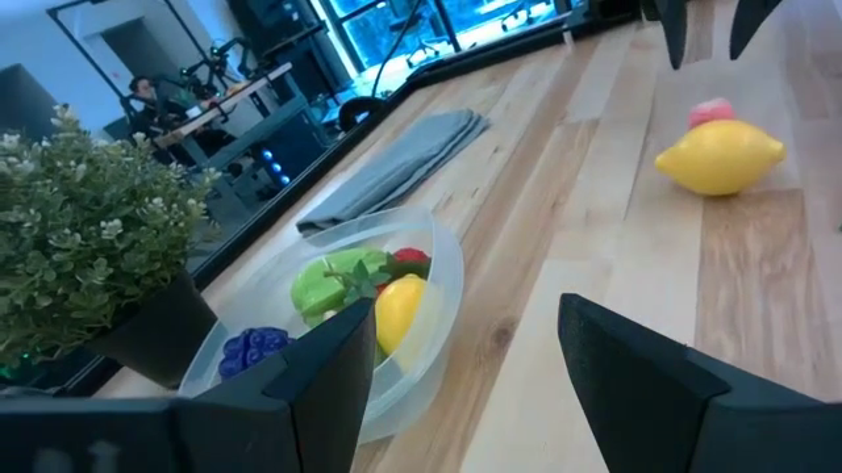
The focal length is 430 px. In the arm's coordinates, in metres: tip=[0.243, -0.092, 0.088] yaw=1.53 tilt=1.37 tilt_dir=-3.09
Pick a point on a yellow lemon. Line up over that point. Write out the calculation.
Yellow lemon: pixel (726, 153)
Spot straight below the gripper: below the picture
Offset right in the picture ≈ 0.144 m
Offset up in the picture ≈ 0.150 m
Picture right, in the arm's axes = (cos(yaw), sin(yaw)) = (cos(1.53), sin(1.53)) = (0.041, 0.999)
Picture up, in the arm's axes = (-sin(yaw), cos(yaw)) = (-0.999, 0.041)
Move = offset right × picture right + offset up × picture up = 0.144 × (0.041, 0.999) + 0.150 × (-0.999, 0.041) = (-0.144, 0.150) m
Target = tip + move = (0.243, -0.092) + (-0.144, 0.150) = (0.099, 0.058) m
Length of the move = √((-0.144)² + 0.150²) = 0.208 m
Lined up before the move (within 0.02 m)? 0.208 ≥ 0.02, so no
